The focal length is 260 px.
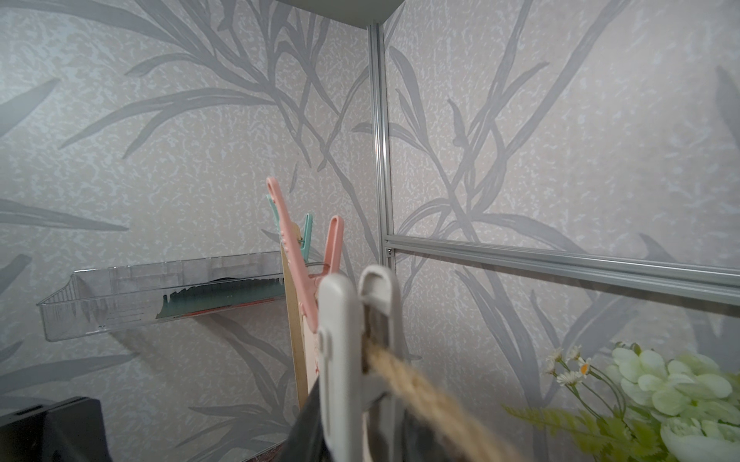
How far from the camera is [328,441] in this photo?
63 millimetres

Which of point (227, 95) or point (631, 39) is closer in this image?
point (631, 39)

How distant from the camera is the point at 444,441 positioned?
0.061 m

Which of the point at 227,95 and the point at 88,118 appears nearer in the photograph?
the point at 88,118

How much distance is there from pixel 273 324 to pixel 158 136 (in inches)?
17.13

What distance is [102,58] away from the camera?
0.452 meters

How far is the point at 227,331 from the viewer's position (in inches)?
22.62

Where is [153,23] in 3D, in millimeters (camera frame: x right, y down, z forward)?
(-387, -364, 483)

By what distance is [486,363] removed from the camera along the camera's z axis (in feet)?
1.757

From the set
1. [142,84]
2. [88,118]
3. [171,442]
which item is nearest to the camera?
[88,118]

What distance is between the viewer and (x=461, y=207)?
552 mm

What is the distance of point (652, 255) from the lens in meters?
0.322

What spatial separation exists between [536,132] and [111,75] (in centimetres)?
73.3

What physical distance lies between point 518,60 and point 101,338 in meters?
0.859

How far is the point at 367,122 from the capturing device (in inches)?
28.72

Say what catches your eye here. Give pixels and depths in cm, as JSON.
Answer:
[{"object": "empty white clothespin", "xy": [340, 360], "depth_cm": 5.9}]

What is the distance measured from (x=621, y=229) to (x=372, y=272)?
1.438ft

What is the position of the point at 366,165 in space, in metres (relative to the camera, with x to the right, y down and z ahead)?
(0.015, -0.176, 0.734)
